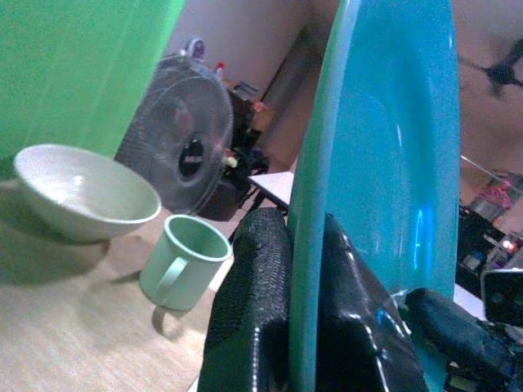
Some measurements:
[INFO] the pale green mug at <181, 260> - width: 7.4 centimetres.
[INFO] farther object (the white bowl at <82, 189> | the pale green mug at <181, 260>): The white bowl.
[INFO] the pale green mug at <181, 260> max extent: 11.2 centimetres.
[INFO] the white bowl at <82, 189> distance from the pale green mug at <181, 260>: 19.0 centimetres.
